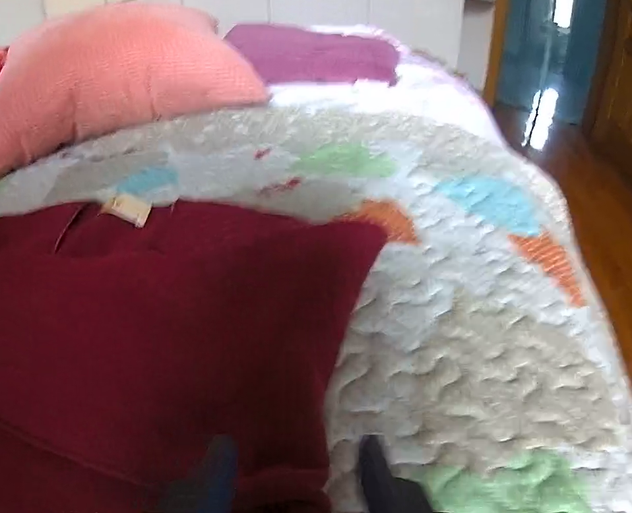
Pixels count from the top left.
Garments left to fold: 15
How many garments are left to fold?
There are 15 garments left to fold.
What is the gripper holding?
Nothing that can be seen clearly.
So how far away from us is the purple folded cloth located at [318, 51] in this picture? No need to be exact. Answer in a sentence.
I'd estimate 67cm.
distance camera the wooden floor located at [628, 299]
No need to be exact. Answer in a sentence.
I'd say 108cm.
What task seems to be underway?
Probably handling or folding a garment.
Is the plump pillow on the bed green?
No, it's pink.
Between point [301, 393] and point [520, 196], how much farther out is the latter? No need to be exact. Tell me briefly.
Around 19cm deeper.
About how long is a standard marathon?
A marathon is about 42.2 kilometres long.
